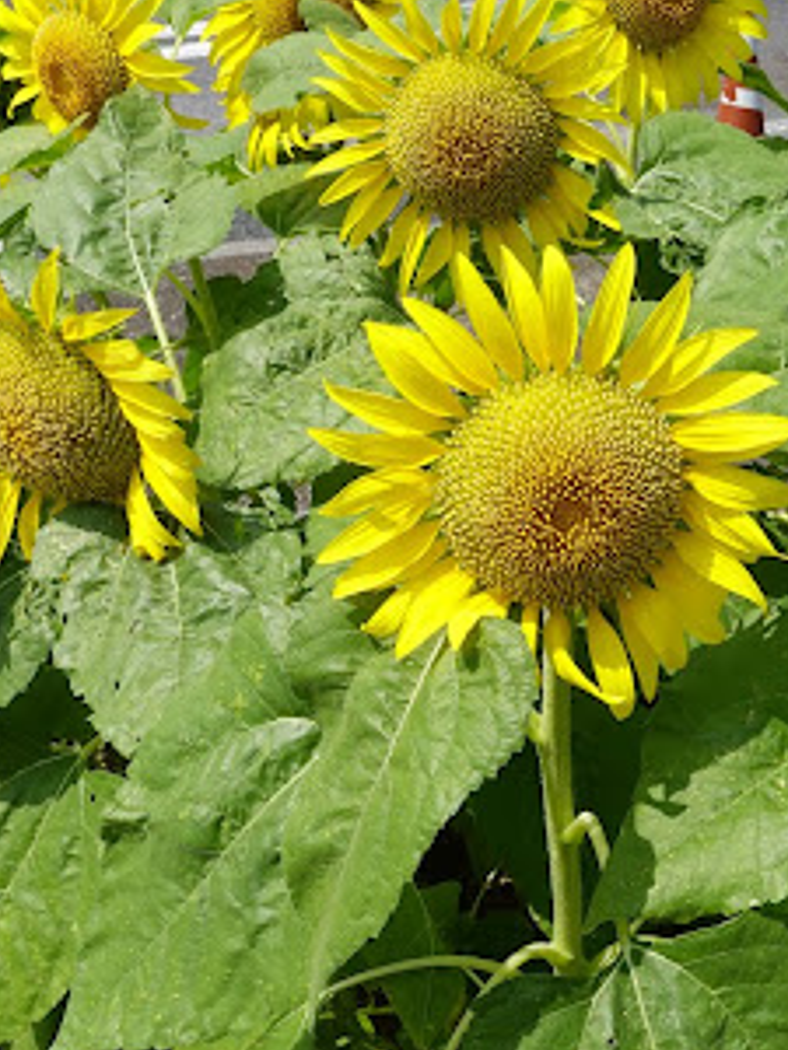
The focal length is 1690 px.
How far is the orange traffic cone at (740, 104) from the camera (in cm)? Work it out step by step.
Edges: (742, 70), (742, 132)
Actual span ≈ 20.6 cm
Span in pixels = 132 − 70 = 62 px
Distance from the camera = focal length × actual span / span in pixels = 1690 × 20.6 / 62 = 561.5 cm
